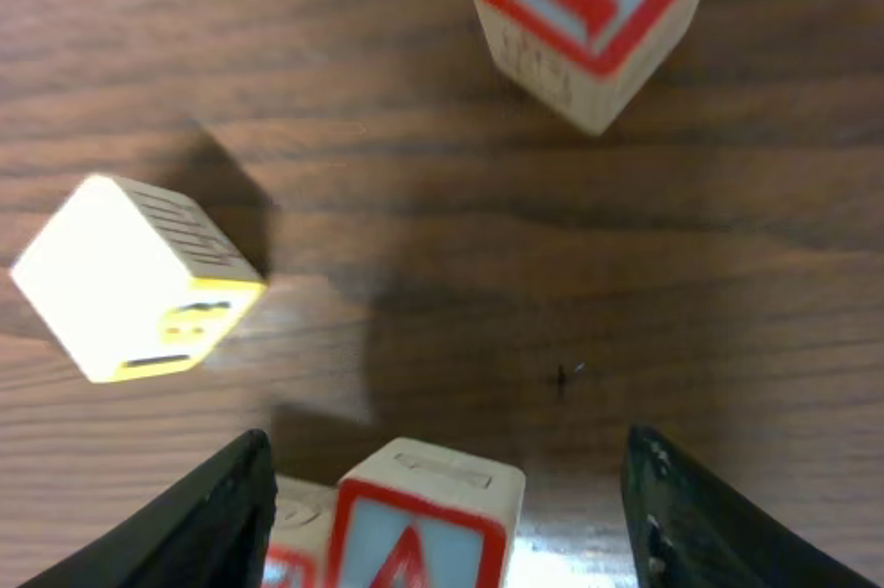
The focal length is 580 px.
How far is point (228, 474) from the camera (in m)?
0.080
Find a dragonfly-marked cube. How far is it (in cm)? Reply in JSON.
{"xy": [138, 284], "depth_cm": 11.0}
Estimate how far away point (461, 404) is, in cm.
12.4
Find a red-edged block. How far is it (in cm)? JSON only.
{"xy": [429, 504], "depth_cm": 9.5}
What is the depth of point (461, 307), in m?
0.126
